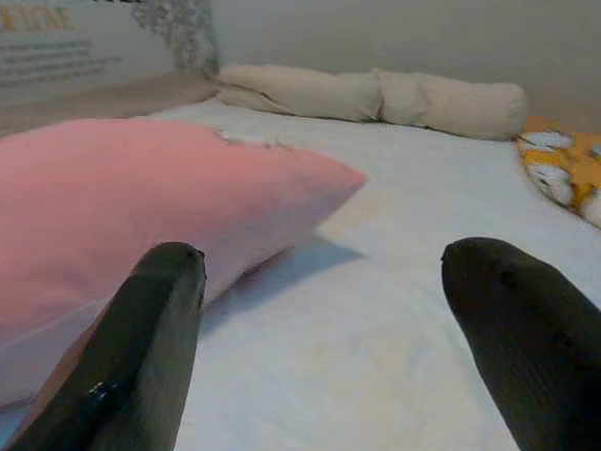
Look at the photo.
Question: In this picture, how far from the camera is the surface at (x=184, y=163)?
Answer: Looks like 33.1 cm.

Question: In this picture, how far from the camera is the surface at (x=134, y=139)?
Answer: Looks like 34.5 cm.

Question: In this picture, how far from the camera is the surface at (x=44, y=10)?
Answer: Looks like 86.9 cm.

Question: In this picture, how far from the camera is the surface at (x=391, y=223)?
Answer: Looks like 55.8 cm.

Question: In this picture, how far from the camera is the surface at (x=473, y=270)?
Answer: Looks like 8.9 cm.

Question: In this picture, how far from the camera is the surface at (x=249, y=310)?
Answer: Looks like 37.7 cm.

